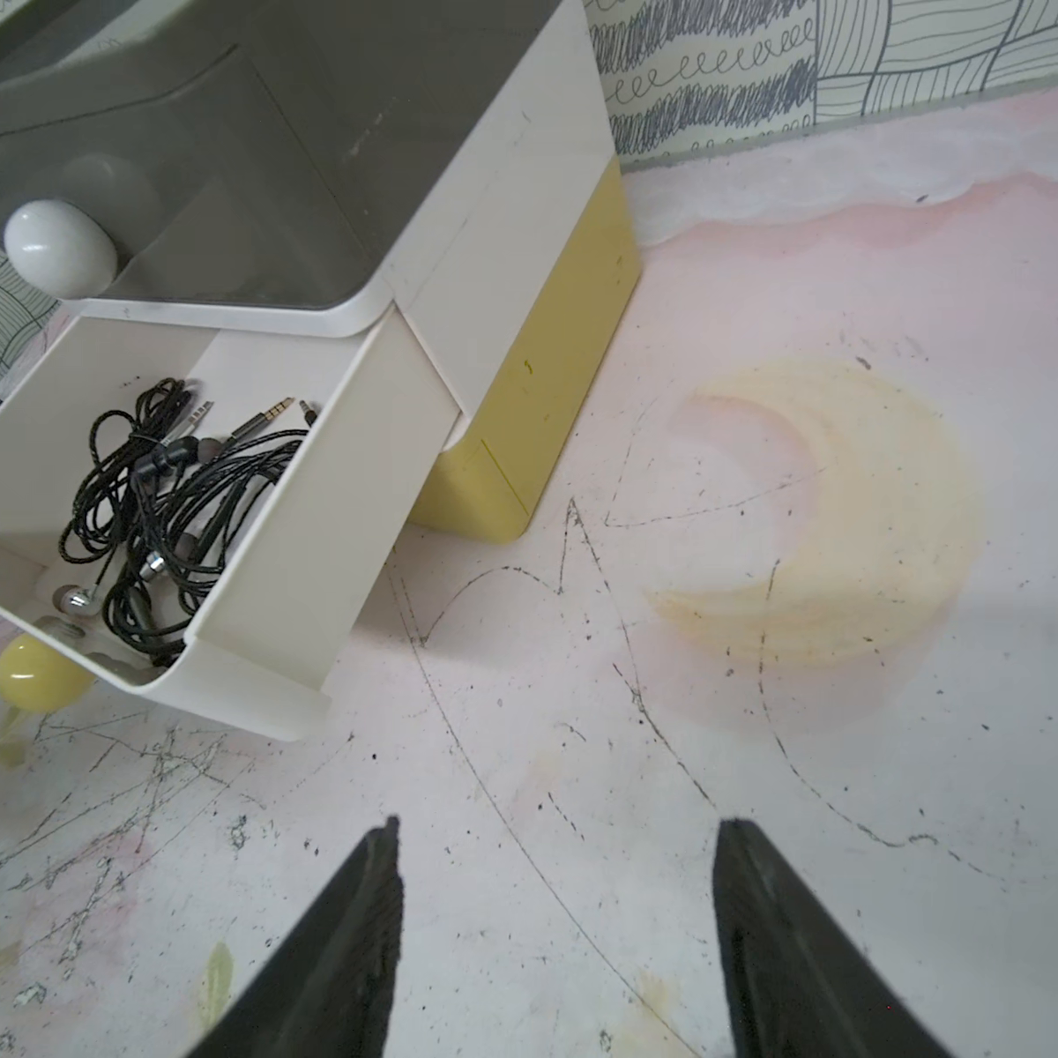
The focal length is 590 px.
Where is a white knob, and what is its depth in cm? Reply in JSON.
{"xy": [59, 248], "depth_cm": 18.8}
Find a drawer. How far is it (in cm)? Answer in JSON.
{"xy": [264, 637], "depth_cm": 17.6}
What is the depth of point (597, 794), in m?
0.23
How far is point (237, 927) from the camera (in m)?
0.25
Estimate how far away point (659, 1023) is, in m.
0.19
